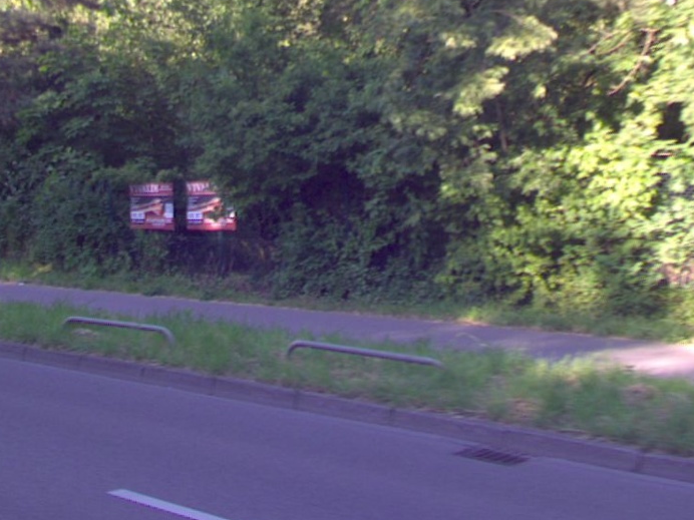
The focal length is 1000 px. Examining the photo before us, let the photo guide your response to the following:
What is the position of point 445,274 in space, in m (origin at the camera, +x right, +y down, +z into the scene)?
(1.37, 0.18, 14.48)

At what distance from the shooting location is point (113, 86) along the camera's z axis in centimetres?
1910

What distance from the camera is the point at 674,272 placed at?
12.9 meters

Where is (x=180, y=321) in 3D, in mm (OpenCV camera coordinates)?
(-2063, 720, 12273)

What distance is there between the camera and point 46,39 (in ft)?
73.8

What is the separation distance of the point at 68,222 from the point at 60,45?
397 centimetres

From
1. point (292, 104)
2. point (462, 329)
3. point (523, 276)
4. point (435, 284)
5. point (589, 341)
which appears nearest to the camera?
point (589, 341)

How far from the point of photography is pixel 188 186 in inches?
858

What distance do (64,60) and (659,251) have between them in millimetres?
12414

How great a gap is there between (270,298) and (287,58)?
15.0ft

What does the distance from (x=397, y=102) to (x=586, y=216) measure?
2812 millimetres

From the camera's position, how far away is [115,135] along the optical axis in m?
19.6

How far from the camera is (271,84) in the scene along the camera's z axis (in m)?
16.2

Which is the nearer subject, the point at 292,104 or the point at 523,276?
the point at 523,276

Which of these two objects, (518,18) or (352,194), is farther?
(352,194)

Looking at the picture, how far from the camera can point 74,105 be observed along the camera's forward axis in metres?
19.5

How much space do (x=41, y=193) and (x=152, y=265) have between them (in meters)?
3.57

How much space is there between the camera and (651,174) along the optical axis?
41.8 ft

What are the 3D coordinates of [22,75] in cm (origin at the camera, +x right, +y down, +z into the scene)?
(-690, -380, 2053)

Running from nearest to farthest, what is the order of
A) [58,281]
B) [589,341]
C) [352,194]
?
[589,341]
[352,194]
[58,281]

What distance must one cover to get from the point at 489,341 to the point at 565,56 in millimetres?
3529

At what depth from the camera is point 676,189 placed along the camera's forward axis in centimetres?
1379
